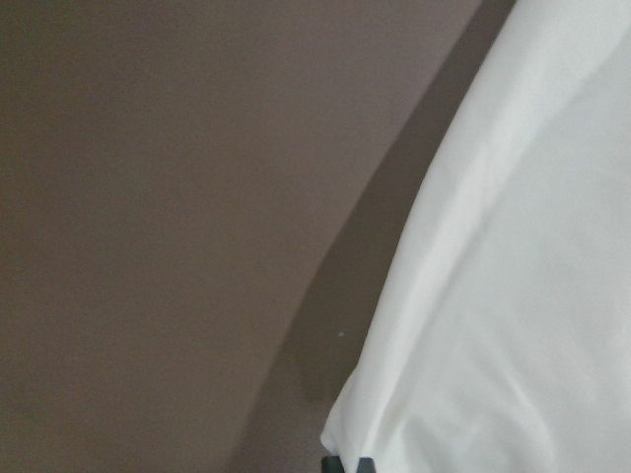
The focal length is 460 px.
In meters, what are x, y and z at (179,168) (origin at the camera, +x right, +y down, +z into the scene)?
(-0.054, -0.028, 0.181)

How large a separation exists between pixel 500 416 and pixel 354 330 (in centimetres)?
6.5

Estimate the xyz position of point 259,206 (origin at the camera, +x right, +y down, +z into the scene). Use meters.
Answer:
(-0.022, -0.013, 0.183)

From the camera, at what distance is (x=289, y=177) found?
0.603ft

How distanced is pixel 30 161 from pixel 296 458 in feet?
0.52

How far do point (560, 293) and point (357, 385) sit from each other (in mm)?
94

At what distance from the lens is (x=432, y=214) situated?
0.17m

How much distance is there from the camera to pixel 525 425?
0.18 m

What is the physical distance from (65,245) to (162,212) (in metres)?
0.04

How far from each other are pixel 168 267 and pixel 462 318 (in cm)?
11.8

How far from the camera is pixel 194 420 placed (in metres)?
0.18

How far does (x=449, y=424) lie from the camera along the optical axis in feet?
0.57

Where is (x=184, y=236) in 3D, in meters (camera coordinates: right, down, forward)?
(-0.052, -0.001, 0.182)

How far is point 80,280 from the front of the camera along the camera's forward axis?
180 mm

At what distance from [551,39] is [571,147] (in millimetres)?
44

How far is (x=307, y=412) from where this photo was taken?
0.19 m

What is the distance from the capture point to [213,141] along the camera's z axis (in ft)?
0.60

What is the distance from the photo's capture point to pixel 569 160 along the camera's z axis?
187 mm
